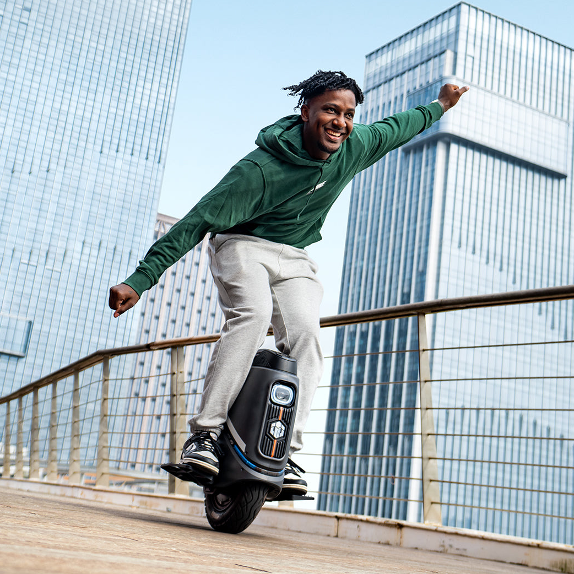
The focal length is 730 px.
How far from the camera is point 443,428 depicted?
48.4 metres

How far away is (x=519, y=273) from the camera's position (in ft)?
186

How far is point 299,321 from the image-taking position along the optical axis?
6.81 ft

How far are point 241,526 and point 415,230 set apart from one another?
56580mm

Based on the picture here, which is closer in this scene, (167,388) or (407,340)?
(407,340)

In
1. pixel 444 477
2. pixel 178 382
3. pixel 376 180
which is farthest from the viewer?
pixel 376 180

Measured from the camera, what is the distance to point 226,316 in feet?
6.57

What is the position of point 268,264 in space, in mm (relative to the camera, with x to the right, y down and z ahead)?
(-52, -64, 2046)

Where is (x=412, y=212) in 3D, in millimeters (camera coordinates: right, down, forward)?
(10005, -5916, 58223)

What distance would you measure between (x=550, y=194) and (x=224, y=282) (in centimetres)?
6320

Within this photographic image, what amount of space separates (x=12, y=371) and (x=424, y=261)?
1198 inches

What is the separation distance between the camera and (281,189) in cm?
201

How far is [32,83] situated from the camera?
51.7 meters

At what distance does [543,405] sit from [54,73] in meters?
42.1

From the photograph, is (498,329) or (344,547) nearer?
(344,547)

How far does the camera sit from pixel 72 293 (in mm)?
49217

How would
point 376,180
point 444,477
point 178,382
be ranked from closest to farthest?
point 178,382, point 444,477, point 376,180

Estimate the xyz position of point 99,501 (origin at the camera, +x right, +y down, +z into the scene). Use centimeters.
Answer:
(-103, 118, 401)

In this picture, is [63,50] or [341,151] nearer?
[341,151]

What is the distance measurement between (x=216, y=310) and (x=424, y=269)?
73.6 feet

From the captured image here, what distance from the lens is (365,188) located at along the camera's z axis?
210ft

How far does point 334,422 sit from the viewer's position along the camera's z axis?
54.6 meters

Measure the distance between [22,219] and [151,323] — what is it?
18.0 meters
